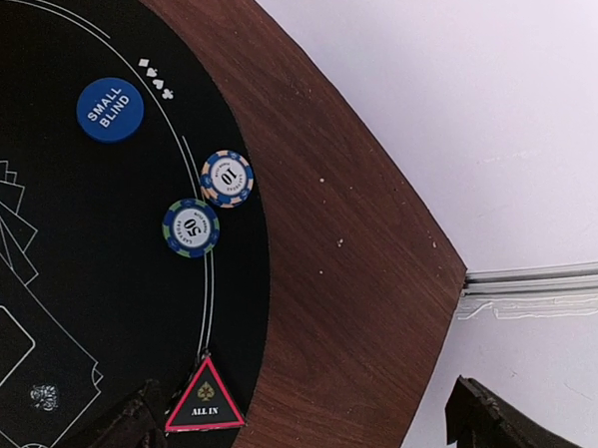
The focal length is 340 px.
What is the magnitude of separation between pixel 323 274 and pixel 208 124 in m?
0.157

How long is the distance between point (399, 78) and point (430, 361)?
32.5 centimetres

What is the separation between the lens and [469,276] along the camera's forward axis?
1.533 ft

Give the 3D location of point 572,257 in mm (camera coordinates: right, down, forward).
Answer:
(360, 45, 344)

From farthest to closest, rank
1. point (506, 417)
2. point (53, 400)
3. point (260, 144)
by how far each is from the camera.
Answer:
point (260, 144)
point (53, 400)
point (506, 417)

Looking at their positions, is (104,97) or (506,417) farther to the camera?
(104,97)

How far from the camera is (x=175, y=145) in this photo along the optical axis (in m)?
0.226

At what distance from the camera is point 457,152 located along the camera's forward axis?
0.333m

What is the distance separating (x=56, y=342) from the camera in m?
0.161

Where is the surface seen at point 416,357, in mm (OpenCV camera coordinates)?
(135, 154, 355)

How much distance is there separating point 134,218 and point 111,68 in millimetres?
112

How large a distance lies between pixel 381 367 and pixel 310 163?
0.707 ft

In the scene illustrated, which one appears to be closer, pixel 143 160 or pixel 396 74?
pixel 143 160

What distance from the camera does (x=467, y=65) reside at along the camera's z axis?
259 millimetres

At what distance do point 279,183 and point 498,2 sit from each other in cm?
24.2

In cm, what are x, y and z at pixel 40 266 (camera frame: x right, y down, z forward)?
(-15.6, 2.6, 16.3)

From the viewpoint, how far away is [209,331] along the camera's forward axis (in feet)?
0.729

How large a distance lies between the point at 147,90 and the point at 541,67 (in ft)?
1.056

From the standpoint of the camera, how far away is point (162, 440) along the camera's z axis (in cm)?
8.6

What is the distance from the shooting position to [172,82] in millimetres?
229

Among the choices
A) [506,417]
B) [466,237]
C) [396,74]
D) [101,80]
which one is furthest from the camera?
[466,237]

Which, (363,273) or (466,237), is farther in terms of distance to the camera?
(466,237)

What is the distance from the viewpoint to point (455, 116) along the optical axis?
30.4 centimetres
